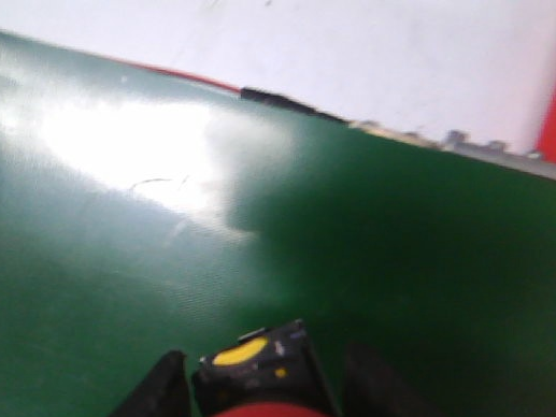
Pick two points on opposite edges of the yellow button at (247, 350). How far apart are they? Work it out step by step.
Real size ≈ 1.2 cm
Opposite edges: (214, 364), (267, 342)
Size in the image = √((267 − 214)² + (364 − 342)²) = 57 px
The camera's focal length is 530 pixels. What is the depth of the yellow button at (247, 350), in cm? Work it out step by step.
Distance from the camera = focal length × real size ÷ size in the image = 530 × 1.2 ÷ 57 = 11.2 cm
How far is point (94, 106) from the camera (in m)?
0.187
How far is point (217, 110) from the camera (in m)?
0.186
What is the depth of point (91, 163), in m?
0.189
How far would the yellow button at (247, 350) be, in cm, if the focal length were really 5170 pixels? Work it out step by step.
Distance from the camera = focal length × real size ÷ size in the image = 5170 × 1.2 ÷ 57 = 108.8 cm
